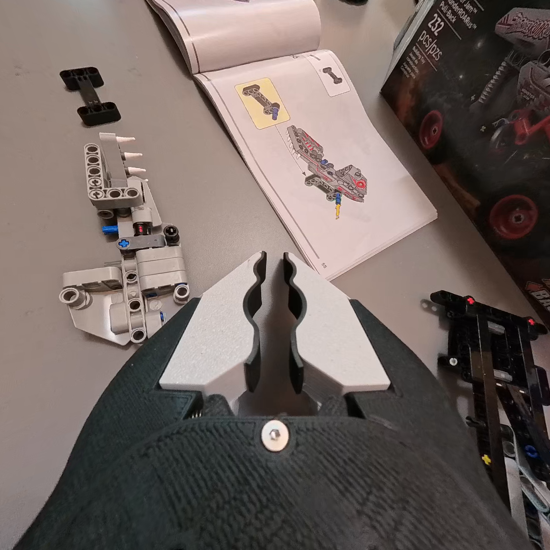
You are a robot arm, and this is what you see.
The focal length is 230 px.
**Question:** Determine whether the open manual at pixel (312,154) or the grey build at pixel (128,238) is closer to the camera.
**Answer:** grey build

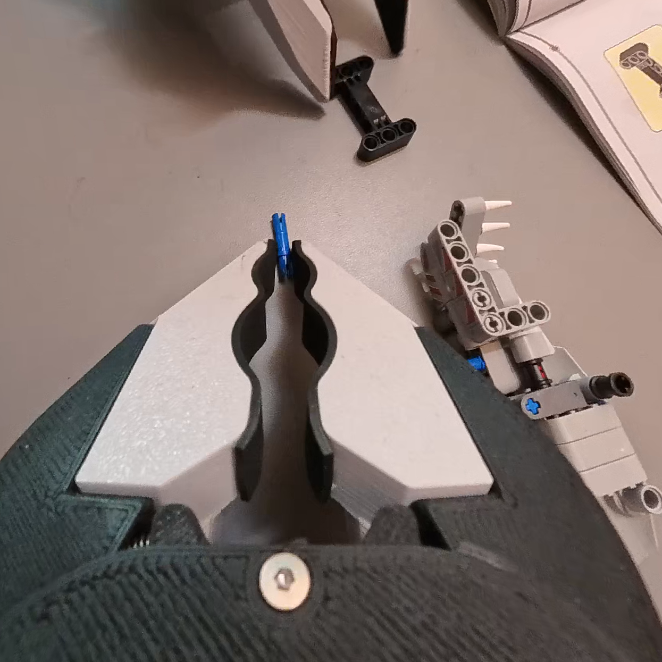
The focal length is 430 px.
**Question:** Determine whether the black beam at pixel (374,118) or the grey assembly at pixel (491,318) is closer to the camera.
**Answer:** grey assembly

